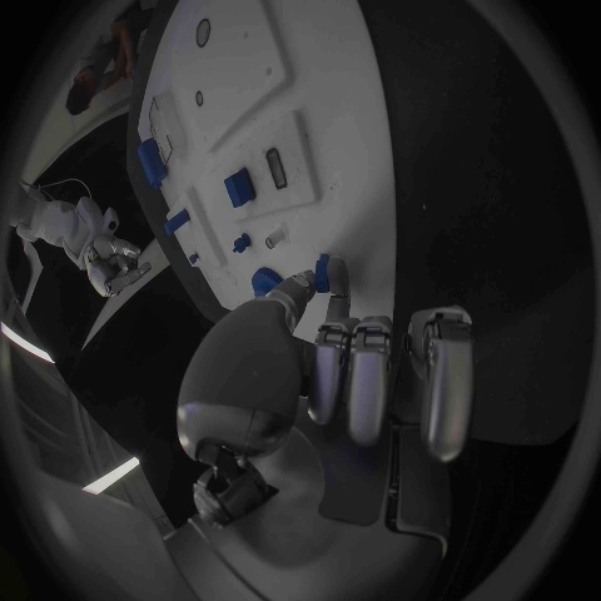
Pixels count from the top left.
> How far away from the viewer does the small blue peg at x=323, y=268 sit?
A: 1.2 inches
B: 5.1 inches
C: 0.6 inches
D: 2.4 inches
B
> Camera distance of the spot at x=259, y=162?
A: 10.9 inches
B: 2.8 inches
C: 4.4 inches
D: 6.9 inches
C
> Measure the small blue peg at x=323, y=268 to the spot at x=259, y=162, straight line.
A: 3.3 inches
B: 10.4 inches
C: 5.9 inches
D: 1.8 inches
A
